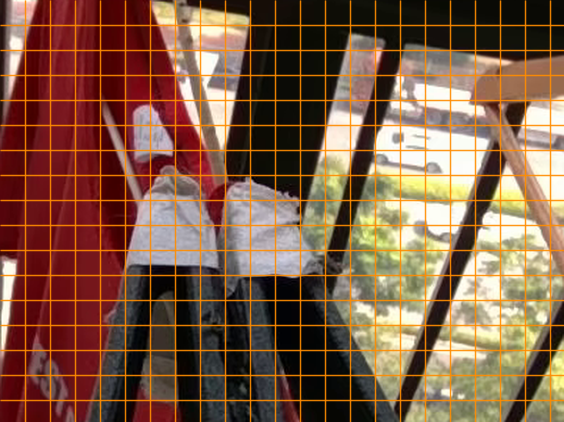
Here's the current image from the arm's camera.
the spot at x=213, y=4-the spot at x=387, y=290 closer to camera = the spot at x=213, y=4
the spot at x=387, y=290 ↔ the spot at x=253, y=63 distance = 32.3 cm
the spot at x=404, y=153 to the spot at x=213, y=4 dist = 26.8 cm
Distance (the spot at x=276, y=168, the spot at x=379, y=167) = 10.8 cm
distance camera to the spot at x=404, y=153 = 100.3 cm
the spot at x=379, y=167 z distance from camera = 101.5 cm
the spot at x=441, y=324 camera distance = 110.1 cm
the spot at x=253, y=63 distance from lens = 95.4 cm
